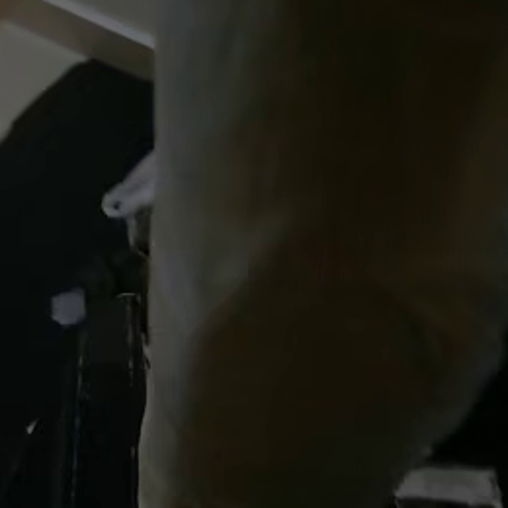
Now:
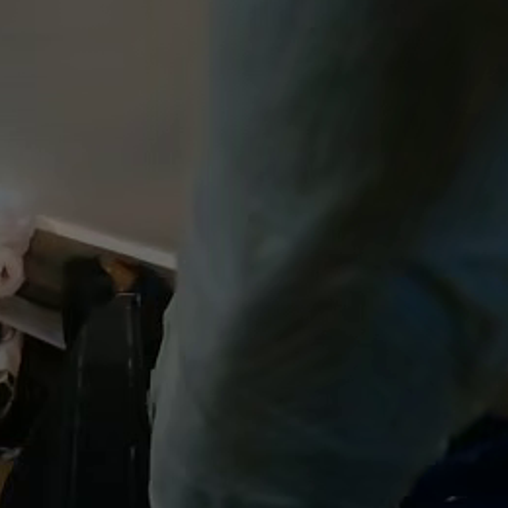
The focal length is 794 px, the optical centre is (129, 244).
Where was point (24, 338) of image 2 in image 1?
hidden
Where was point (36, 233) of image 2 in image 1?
hidden
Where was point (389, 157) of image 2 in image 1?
on the gripper
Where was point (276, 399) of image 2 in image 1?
on the gripper
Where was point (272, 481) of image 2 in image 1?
on the gripper
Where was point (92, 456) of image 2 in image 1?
on the gripper
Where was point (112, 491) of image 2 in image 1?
on the gripper
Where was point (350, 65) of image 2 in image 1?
on the gripper
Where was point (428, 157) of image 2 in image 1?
on the gripper
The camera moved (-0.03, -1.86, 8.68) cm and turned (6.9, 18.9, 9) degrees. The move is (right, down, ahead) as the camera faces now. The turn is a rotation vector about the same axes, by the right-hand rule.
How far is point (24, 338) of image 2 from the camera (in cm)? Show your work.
Same point in image 1: hidden, so can't triangulate
Depth by eye ≈ 79.5 cm
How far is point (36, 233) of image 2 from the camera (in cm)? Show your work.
Same point in image 1: hidden, so can't triangulate
Depth by eye ≈ 86.8 cm
